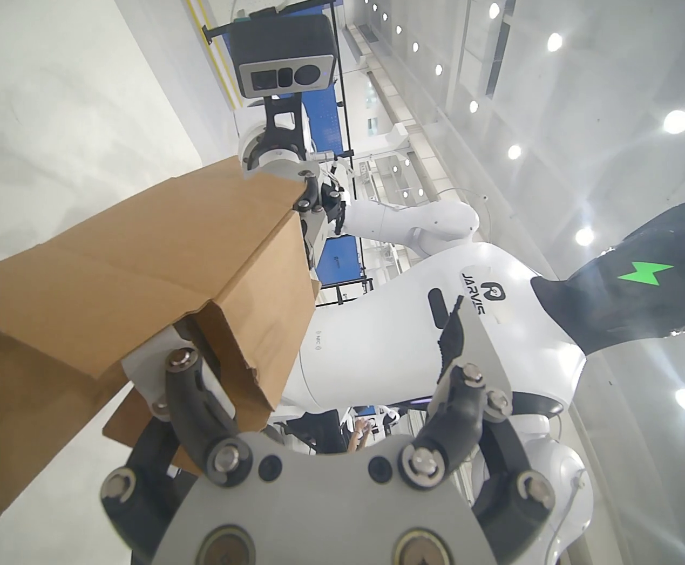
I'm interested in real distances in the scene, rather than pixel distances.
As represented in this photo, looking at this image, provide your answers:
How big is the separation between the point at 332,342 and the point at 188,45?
105.77 inches

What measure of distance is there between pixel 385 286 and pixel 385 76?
7.684m

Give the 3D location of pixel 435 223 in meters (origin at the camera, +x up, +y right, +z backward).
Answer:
(0.125, 0.197, -0.558)

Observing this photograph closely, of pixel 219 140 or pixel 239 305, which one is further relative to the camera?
pixel 219 140

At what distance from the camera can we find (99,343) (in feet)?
0.241

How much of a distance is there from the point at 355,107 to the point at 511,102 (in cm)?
309.7

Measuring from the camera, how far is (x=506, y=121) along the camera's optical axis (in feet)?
14.918

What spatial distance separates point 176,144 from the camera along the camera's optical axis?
52.7 centimetres

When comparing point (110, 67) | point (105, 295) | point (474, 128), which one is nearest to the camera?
point (105, 295)

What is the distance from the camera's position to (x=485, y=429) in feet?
0.250

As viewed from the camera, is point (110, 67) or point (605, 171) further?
point (605, 171)

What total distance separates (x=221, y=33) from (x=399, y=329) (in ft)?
10.010

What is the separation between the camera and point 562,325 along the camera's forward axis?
393 mm

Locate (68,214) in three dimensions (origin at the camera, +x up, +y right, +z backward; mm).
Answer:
(81, -321, -268)

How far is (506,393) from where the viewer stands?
0.272ft

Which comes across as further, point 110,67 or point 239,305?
point 110,67

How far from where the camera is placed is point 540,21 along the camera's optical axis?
3.598 m

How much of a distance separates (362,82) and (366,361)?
7.246 meters

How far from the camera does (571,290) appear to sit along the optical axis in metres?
0.427

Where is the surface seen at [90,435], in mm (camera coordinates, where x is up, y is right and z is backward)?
(-170, -278, -246)

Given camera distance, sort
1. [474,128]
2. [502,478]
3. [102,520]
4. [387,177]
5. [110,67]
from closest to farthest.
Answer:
[502,478] → [102,520] → [110,67] → [474,128] → [387,177]

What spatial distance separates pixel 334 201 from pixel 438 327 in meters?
0.275

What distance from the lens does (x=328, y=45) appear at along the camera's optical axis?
0.516 feet
